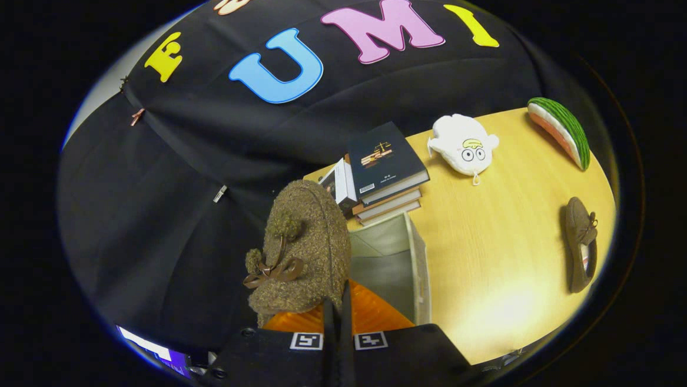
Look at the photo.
Could you tell me how far apart point (193, 135) and point (500, 246) really are? (in cm)
Answer: Approx. 120.3 centimeters
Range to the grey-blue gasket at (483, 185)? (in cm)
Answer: Not in view
Guess how far the table at (487, 250) is from the lens. (in cm)
Answer: Approx. 30.2 centimeters
Camera-to-point (362, 275) range? (in cm)
Answer: Approx. 42.4 centimeters
So which is further, the brown shoe at (302, 250) or point (355, 63)?
Answer: Point (355, 63)
